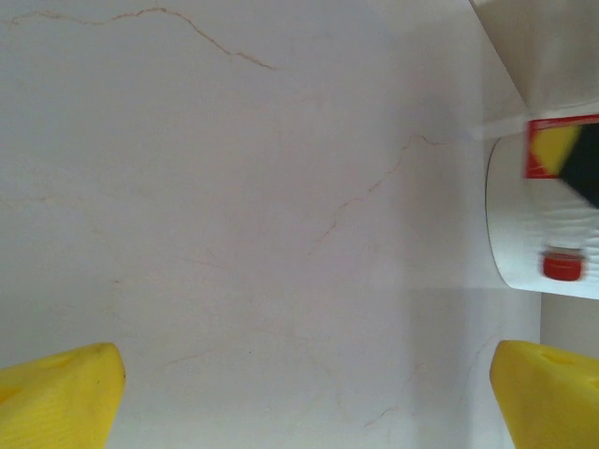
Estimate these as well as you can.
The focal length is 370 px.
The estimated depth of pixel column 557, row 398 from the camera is 70 mm.
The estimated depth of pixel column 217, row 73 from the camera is 194 mm.
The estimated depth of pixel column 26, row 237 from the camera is 133 mm.
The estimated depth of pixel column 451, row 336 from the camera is 372 mm.
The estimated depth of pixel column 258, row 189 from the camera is 209 mm.
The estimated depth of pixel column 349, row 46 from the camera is 276 mm.
